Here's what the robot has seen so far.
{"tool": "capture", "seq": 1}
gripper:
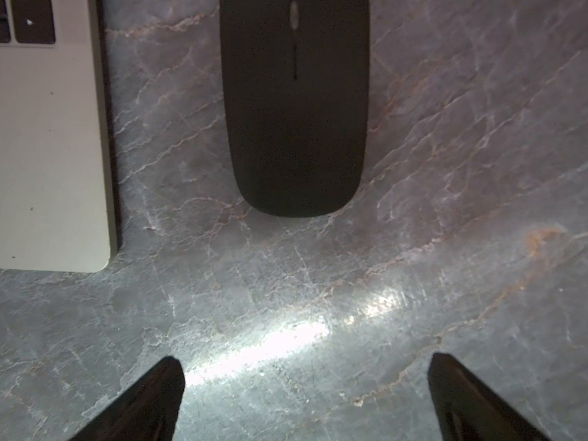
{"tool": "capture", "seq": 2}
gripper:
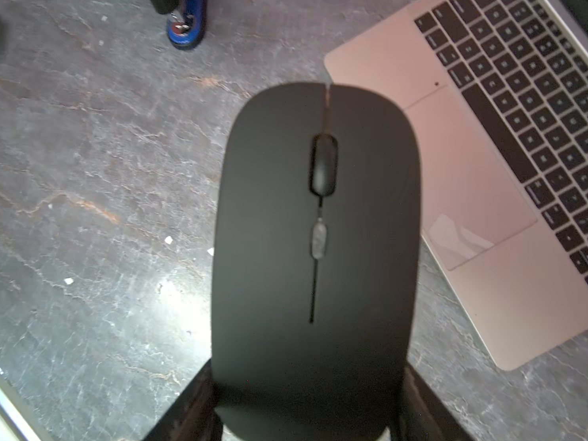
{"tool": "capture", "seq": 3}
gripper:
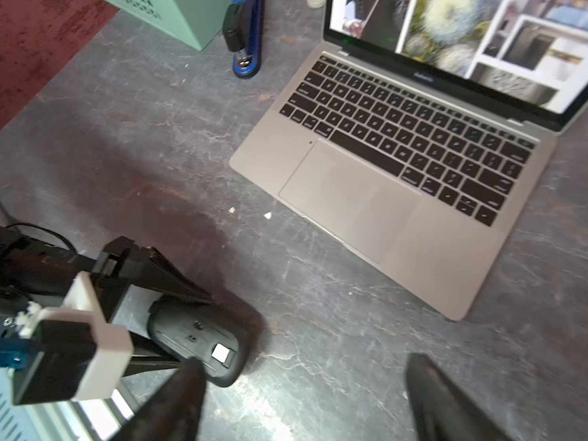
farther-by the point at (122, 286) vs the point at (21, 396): 8.3 centimetres
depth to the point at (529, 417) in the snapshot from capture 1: 14.7 centimetres
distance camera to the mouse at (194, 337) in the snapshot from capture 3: 25.5 centimetres
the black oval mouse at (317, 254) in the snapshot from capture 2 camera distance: 6.9 centimetres
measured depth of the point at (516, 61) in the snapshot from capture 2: 23.3 centimetres
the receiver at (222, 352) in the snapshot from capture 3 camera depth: 24.8 centimetres
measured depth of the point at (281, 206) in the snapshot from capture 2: 7.2 centimetres
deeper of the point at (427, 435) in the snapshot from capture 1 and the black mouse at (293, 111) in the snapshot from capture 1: the point at (427, 435) in the snapshot from capture 1
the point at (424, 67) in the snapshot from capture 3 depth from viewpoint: 31.4 centimetres
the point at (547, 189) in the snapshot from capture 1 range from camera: 12.5 centimetres
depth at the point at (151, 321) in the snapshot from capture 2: 26.8 centimetres
